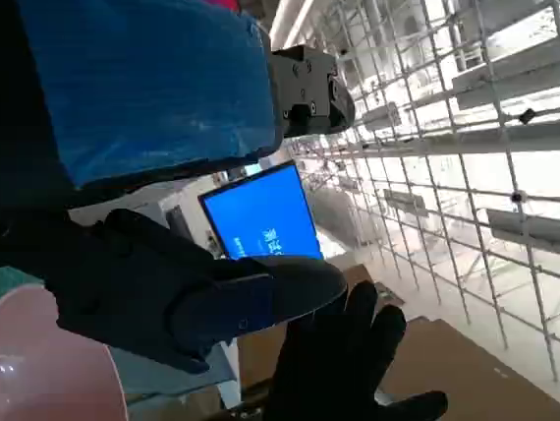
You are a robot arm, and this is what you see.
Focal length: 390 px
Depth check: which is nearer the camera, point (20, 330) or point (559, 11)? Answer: point (20, 330)
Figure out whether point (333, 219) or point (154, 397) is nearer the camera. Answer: point (154, 397)
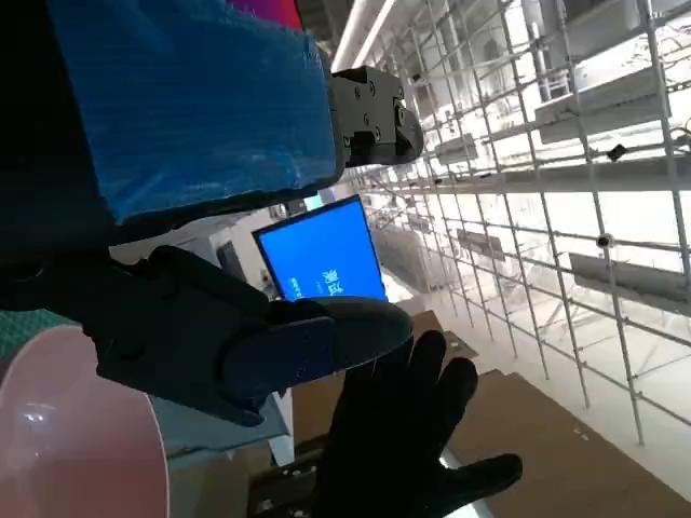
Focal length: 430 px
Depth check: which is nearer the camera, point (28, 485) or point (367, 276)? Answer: point (28, 485)
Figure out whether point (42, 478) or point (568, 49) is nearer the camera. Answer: point (42, 478)
